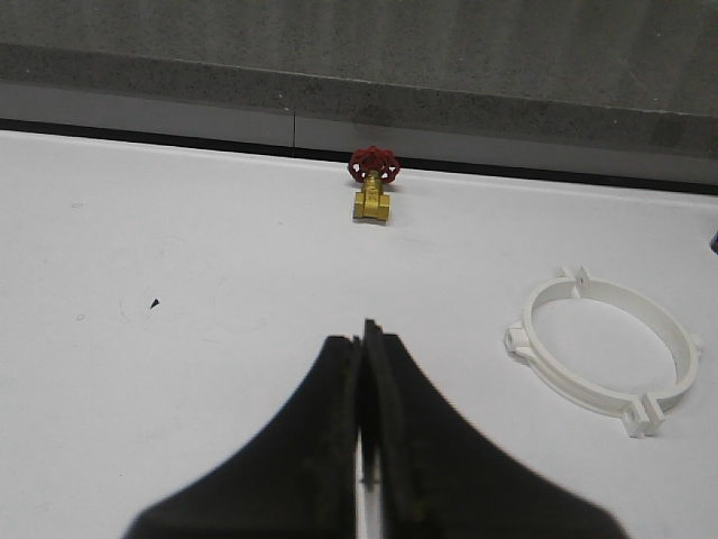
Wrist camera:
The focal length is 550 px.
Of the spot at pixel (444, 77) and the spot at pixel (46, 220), the spot at pixel (46, 220) is lower.
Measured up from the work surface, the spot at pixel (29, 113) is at 0.02 meters.
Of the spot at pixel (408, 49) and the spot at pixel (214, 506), the spot at pixel (214, 506) is higher.
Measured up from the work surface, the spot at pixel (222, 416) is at 0.00 meters.
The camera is 0.32 meters above the work surface.
